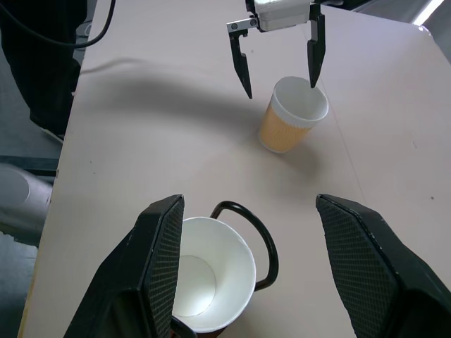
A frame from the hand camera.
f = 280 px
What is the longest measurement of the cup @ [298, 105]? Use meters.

0.094 m

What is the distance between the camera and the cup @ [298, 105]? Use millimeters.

356 mm

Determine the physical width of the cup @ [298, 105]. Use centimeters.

6.3 cm

